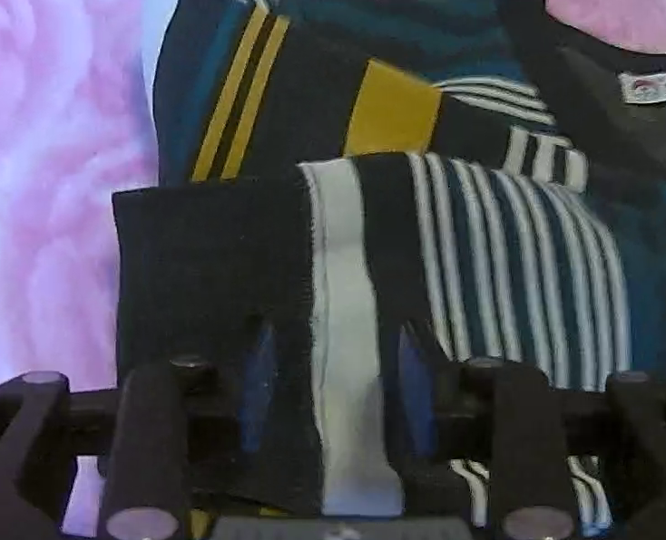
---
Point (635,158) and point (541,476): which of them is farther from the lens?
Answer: Point (635,158)
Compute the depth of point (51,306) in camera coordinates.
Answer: Roughly 19.7 cm
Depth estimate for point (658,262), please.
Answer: Roughly 20.9 cm
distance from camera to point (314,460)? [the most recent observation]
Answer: Roughly 16.4 cm
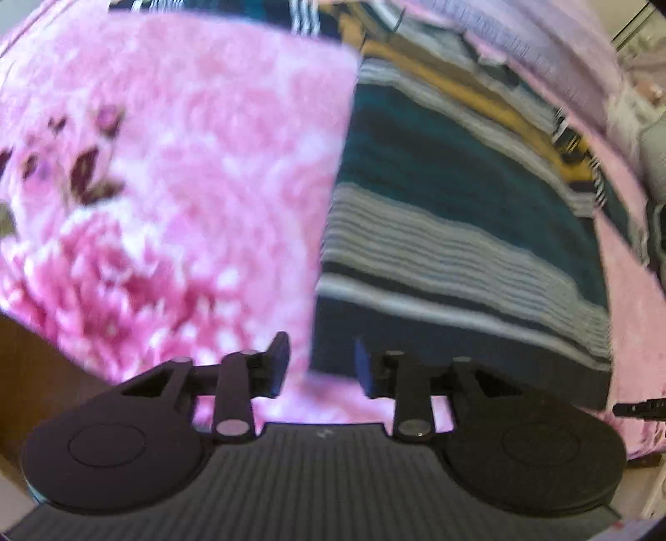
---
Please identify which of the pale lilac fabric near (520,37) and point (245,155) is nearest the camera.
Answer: Point (245,155)
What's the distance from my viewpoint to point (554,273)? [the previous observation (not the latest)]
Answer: Roughly 19.6 cm
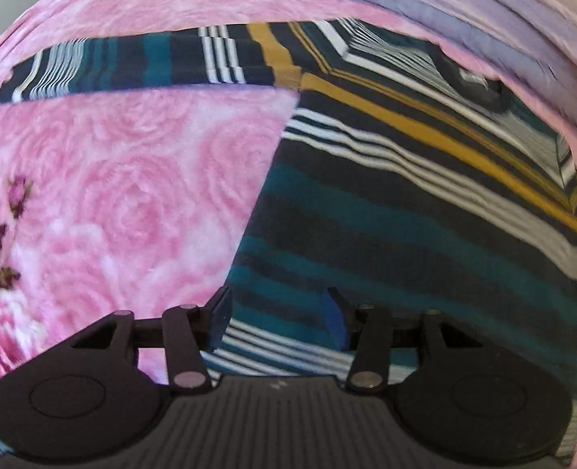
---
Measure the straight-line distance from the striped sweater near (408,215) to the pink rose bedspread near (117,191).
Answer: Roughly 24.7 cm
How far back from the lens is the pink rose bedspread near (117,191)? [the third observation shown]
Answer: Roughly 22.2 cm
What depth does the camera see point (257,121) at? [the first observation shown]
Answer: Roughly 21.2 cm
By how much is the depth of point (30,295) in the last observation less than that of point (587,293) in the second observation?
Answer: 12.9 cm
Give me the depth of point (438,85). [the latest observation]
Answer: Roughly 34.5 cm
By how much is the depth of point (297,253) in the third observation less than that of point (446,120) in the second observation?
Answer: 9.1 cm
